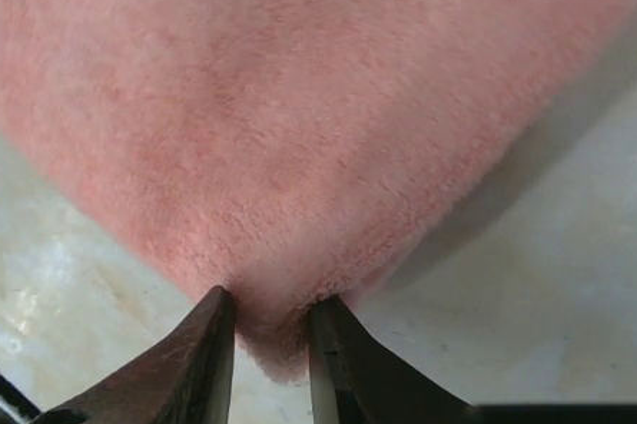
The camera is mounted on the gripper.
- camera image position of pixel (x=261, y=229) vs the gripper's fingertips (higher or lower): higher
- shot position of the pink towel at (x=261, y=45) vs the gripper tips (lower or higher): higher
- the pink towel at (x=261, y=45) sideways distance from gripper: 0.002 metres to the left
